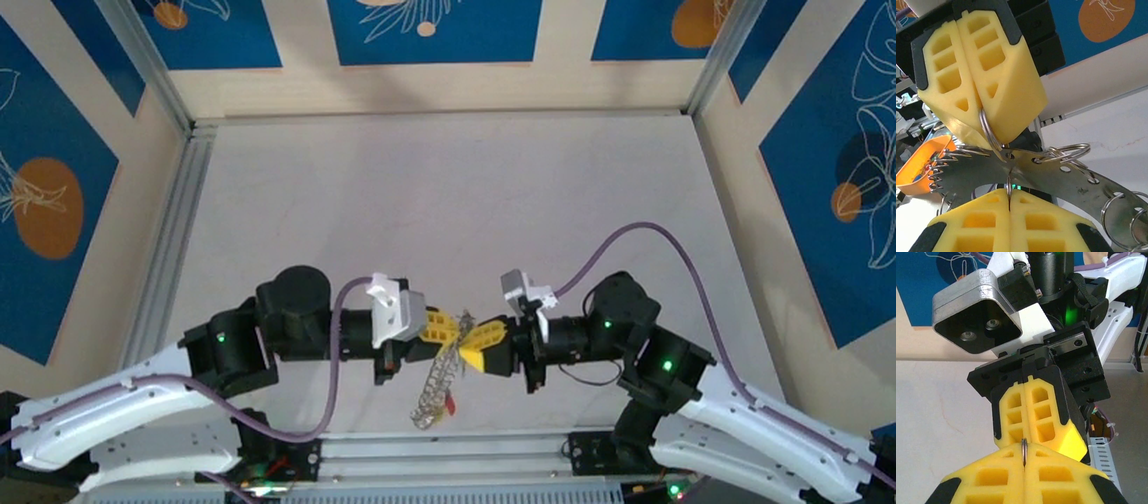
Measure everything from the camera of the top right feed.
The direct distance between the orange bin at 919,168 and the spot at pixel 1137,80 works out to 0.850m.
The orange bin at 919,168 appears at a camera distance of 0.753m.
The distance separating the spot at pixel 930,11 and the spot at pixel 1057,106 is roughly 0.683m.
In this image, the depth of the spot at pixel 1072,13 is roughly 0.616m.
The scene depth at the spot at pixel 1057,106 is 0.772m.
Between the spot at pixel 1011,93 and the spot at pixel 930,11, the object deeper in the scene is the spot at pixel 930,11.
The camera sees the spot at pixel 1005,87 at a depth of 0.073m.
